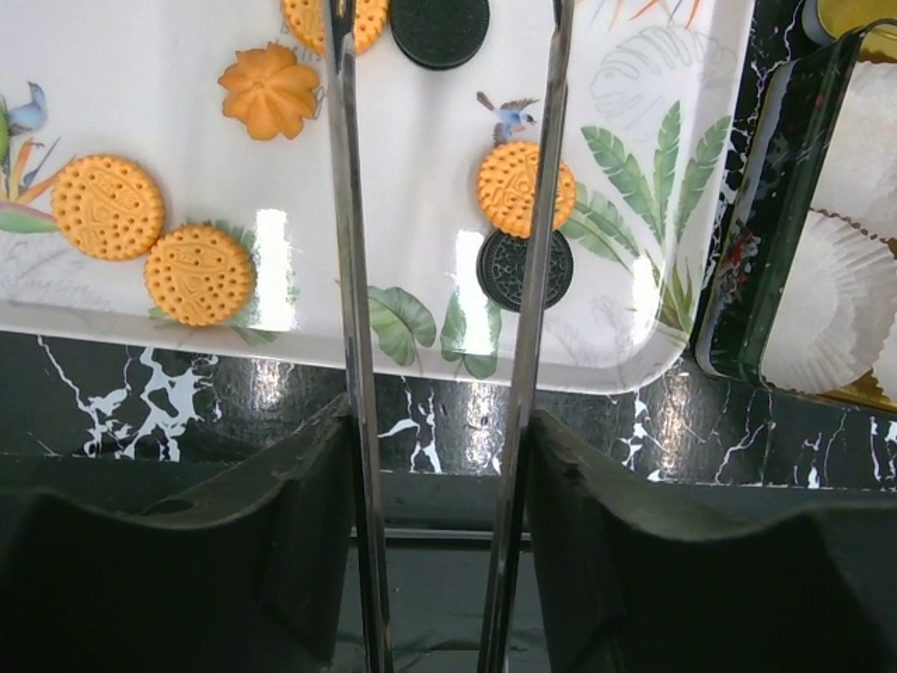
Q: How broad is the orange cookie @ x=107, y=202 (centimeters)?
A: 4.8 cm.
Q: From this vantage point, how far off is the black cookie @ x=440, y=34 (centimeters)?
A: 24.9 cm.
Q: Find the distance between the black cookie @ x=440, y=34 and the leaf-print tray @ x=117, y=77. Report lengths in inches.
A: 5.9 in.
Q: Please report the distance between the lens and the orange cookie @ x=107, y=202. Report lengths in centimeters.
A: 24.4 cm.
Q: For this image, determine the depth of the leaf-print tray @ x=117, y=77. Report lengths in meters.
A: 0.246 m.
